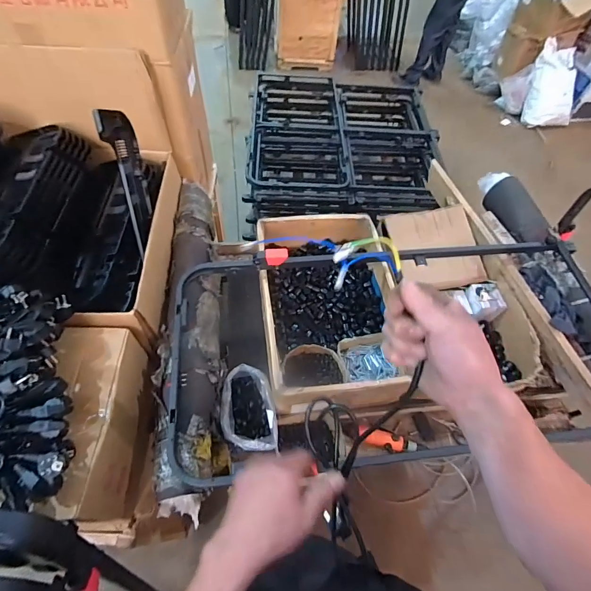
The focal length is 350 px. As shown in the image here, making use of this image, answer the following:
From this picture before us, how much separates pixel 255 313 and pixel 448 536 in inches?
39.41

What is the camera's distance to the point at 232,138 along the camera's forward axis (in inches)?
97.40

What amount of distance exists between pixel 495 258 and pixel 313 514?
902mm

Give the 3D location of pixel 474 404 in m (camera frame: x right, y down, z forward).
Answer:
(0.168, 0.102, 0.326)

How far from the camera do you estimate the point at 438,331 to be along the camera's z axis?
1.078 ft

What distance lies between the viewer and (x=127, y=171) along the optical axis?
79.2 cm

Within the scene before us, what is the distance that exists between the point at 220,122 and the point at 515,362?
2.37m

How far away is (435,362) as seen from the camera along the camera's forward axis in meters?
0.33

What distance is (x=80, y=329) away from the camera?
69.8 cm

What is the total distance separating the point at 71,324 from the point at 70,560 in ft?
1.31

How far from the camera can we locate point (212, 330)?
82.3cm

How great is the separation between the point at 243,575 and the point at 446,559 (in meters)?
1.13

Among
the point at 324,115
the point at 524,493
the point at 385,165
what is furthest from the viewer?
the point at 324,115

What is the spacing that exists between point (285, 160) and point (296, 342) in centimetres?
143.5

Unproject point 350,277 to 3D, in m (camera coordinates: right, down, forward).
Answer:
(0.166, -0.053, 1.044)

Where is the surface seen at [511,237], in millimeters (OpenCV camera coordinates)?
(671, -180, 1075)

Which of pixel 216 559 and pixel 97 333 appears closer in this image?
pixel 216 559

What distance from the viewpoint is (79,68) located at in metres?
0.80

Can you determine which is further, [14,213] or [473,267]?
[473,267]

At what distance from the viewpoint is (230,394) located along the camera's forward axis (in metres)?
0.81

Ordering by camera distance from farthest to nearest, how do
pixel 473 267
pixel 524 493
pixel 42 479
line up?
1. pixel 473 267
2. pixel 42 479
3. pixel 524 493

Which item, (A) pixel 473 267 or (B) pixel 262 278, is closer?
(B) pixel 262 278

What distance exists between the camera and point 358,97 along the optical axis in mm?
2262
